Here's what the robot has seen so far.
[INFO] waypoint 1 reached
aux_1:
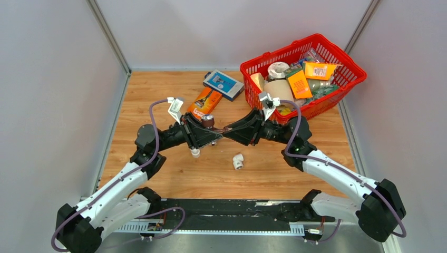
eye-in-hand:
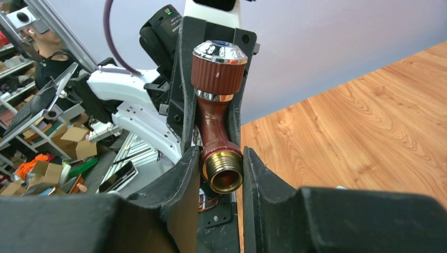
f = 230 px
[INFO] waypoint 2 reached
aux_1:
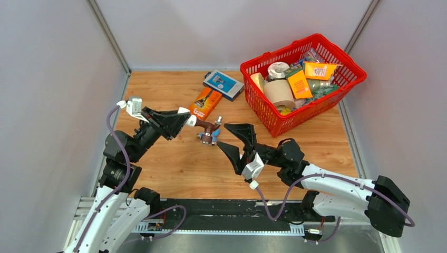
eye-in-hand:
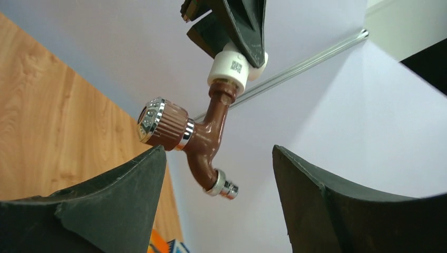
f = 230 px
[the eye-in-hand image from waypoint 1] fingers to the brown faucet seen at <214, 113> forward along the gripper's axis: 2.7cm
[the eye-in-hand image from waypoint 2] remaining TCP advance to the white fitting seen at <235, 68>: 8.8cm
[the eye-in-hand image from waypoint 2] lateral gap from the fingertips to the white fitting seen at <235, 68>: Right: 1.8cm
